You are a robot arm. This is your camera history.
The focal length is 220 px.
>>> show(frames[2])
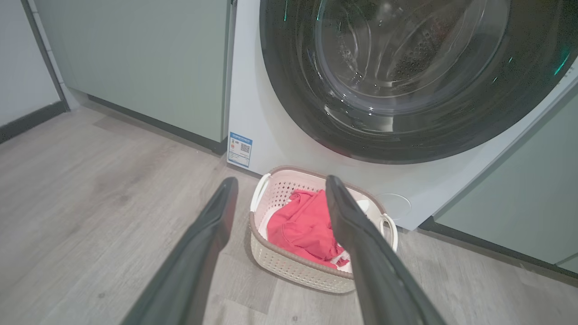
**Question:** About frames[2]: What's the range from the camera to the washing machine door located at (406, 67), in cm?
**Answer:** 44.1 cm

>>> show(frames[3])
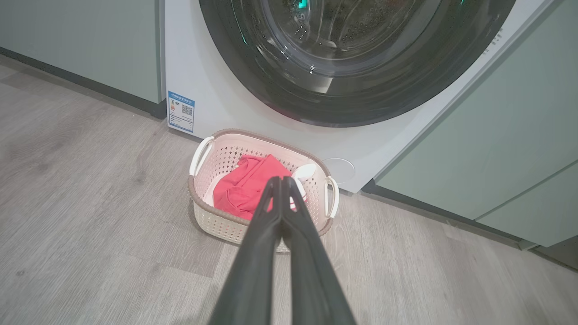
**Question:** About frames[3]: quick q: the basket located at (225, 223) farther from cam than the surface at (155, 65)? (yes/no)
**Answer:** no

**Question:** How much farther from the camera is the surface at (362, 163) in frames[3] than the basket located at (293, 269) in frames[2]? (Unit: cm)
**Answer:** 20.6 cm

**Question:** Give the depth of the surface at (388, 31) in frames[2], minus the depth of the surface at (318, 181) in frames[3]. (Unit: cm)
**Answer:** -16.4 cm

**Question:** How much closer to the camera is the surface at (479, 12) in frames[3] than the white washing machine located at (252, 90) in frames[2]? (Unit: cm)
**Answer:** 19.8 cm

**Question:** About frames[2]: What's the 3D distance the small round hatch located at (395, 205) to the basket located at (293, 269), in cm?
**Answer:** 36.8 cm

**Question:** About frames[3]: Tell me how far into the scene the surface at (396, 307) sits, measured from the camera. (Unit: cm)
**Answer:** 55.7 cm

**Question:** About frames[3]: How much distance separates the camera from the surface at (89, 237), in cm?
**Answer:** 43.3 cm

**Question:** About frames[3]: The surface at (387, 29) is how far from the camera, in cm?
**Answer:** 42.1 cm

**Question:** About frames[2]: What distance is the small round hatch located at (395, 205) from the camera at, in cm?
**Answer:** 63.3 cm

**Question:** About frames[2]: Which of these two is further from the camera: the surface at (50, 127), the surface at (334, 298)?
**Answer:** the surface at (50, 127)

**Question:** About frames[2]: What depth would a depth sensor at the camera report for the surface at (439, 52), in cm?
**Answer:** 40.4 cm

